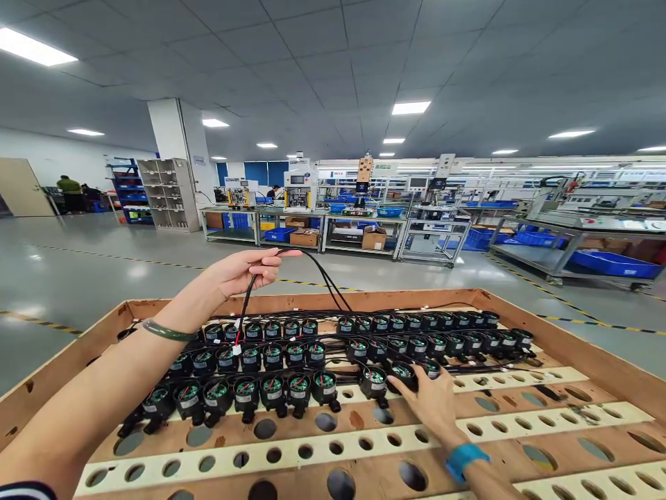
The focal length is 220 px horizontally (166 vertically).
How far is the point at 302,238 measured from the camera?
3.328m

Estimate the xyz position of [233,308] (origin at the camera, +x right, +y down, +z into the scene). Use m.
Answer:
(-0.341, 0.267, 0.704)

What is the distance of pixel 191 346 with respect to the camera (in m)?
0.520

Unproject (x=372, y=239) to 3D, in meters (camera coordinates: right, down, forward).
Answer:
(0.564, -0.208, 3.353)

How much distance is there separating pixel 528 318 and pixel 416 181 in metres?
3.045

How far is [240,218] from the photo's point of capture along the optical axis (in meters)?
4.956

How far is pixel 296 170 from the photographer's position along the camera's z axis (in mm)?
3245

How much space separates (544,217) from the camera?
3343mm

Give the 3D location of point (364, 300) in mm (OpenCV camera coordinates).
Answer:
(111, 246, 821)

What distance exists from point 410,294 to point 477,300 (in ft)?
1.023

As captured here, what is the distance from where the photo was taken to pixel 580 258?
345.0 centimetres

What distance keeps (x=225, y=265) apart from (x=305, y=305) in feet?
1.777

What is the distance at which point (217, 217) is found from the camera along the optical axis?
5.183m

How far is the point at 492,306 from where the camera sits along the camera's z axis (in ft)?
3.011

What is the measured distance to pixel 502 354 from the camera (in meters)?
0.705

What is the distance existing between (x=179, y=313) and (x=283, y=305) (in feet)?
1.711
